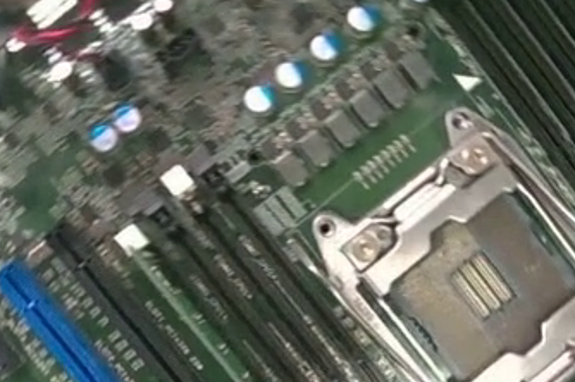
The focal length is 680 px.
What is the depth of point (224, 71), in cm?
21.8
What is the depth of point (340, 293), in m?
0.221
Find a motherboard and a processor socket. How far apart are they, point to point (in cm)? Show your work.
Motherboard: at (367, 198), depth ≈ 22.2 cm
Processor socket: at (482, 283), depth ≈ 22.3 cm
Gap in the image plane ≈ 4.7 cm
Depth gap = 22.3 − 22.2 = 0.1 cm
Straight-line distance = √(gap in the image plane² + depth gap²) = √(4.7² + 0.1²) = 4.7 cm
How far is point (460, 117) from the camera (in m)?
0.224
